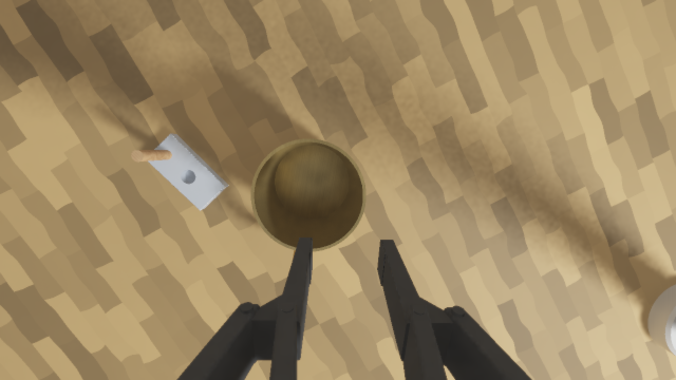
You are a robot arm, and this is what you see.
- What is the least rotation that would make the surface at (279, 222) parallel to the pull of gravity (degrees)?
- 0 degrees.
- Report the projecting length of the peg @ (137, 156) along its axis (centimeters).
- 4 centimetres.
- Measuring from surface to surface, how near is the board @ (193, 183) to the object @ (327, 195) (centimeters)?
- 4 centimetres.
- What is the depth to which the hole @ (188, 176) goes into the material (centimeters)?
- 1 centimetre.
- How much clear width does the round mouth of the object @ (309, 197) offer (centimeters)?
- 7 centimetres.
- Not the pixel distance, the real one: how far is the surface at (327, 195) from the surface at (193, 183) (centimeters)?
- 13 centimetres.
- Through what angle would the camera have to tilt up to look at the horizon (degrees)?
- 81 degrees.
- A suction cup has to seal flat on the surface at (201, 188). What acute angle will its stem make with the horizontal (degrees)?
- 90 degrees.
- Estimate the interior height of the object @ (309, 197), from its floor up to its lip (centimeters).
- 9 centimetres.
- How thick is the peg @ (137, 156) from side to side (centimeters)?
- 1 centimetre.
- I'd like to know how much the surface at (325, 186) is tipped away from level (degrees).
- 0 degrees.
